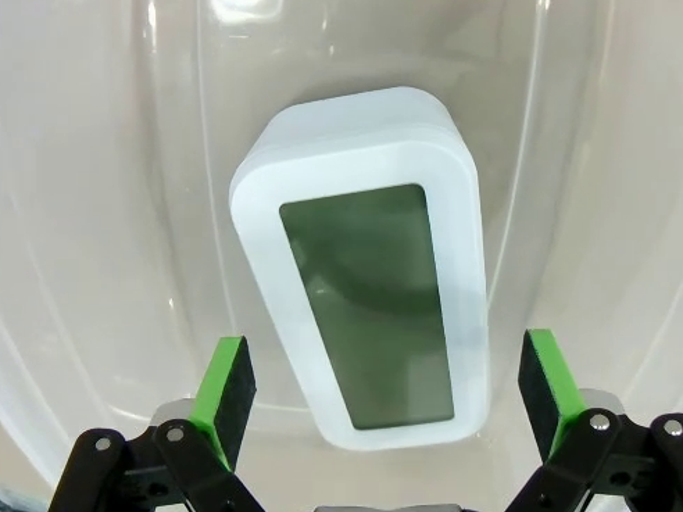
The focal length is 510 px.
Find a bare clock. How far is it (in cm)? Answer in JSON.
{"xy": [363, 269], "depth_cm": 14.7}
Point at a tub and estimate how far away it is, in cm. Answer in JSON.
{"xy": [657, 276], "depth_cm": 19.8}
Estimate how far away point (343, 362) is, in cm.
16.8
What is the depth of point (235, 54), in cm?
16.2
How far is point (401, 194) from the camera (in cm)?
13.4
